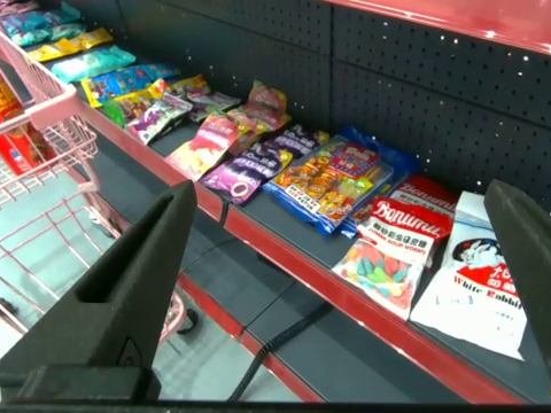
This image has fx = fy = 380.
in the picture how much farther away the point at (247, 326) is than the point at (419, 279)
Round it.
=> 45 cm
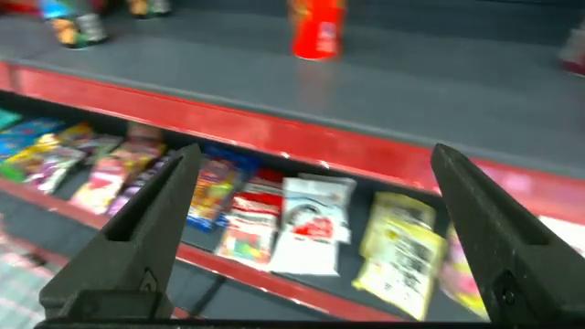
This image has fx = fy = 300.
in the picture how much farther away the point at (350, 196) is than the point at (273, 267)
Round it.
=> 14 cm
